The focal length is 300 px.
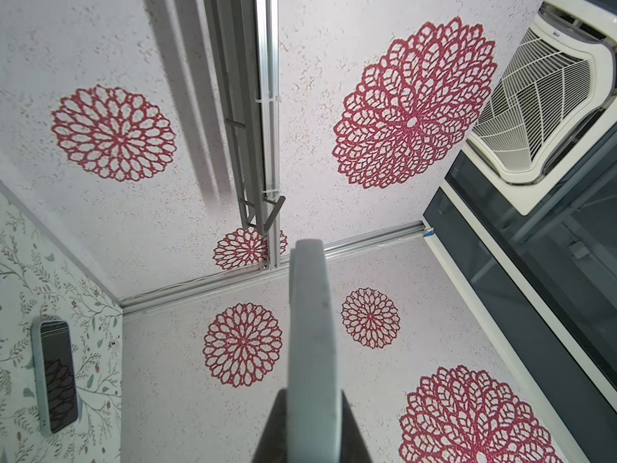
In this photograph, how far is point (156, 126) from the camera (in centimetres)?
49.8

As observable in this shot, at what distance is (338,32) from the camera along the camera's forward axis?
18.48 inches

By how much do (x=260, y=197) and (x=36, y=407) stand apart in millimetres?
410

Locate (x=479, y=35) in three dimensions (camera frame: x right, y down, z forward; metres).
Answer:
(0.321, -0.344, 0.553)

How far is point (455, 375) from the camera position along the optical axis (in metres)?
0.77

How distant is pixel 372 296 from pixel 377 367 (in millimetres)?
192

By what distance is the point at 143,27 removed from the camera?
0.38 meters

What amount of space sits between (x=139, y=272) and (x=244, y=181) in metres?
0.42

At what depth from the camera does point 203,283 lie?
33.57 inches

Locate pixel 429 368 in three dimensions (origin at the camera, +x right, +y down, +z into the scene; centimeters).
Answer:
(32.2, 34.3, 77.9)

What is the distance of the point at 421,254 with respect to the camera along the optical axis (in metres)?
0.98

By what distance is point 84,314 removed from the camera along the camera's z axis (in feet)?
1.89

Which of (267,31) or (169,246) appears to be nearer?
(267,31)

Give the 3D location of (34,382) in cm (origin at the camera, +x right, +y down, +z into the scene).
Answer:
(-37.3, 19.4, 41.0)

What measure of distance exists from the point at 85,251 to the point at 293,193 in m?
0.46

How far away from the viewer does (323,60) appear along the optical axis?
495 mm

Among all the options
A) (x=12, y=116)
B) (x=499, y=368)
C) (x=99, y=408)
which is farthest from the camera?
(x=499, y=368)

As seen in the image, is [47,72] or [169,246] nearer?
[47,72]

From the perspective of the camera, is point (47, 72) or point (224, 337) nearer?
point (47, 72)

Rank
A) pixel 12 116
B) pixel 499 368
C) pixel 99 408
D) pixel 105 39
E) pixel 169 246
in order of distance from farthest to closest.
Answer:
pixel 499 368
pixel 169 246
pixel 99 408
pixel 12 116
pixel 105 39

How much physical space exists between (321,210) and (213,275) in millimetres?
360

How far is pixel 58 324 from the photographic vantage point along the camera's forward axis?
47.3cm

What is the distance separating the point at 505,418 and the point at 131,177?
989 millimetres
